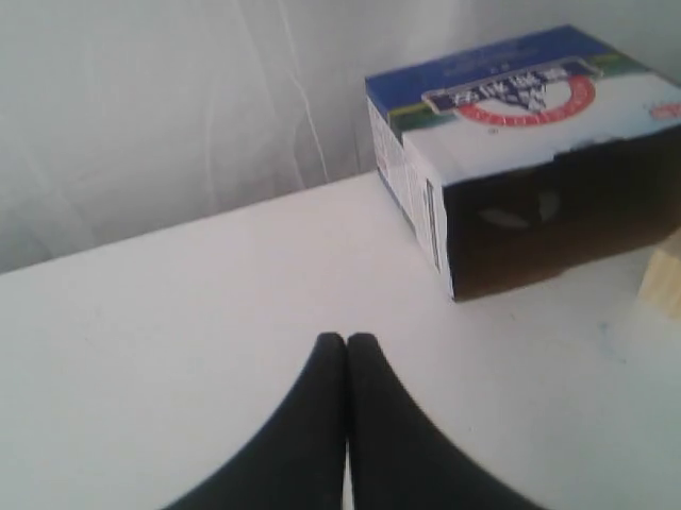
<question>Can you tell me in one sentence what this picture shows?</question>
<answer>A black gripper points over a mostly bare white surface, with a printed, open-sided box and the edge of a pale wooden-looking piece on the right, and a greyish sheet-like backdrop behind.</answer>
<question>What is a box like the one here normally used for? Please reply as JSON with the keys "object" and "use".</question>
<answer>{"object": "box", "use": "holding and storing things"}</answer>
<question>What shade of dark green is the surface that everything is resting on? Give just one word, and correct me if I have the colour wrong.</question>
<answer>White</answer>
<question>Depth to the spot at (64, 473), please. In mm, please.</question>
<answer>409 mm.</answer>
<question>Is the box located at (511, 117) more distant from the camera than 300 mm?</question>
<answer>Yes.</answer>
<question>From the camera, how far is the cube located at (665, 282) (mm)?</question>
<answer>412 mm.</answer>
